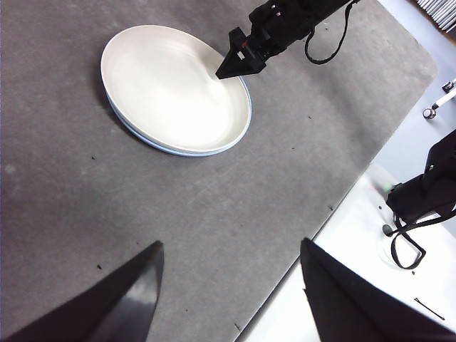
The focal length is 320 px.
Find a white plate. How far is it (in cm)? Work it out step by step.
Location: (167, 94)
Endpoints: (117, 34), (230, 147)
Span in the image = sqrt((230 - 117)^2 + (147 - 34)^2) = 160 px
Actual span: about 20.9 cm
Distance = focal length * actual span / span in the image = 320 * 20.9 / 160 = 41.8 cm
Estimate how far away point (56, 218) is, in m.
0.329
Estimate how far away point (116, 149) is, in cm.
38.7
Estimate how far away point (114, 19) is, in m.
0.474
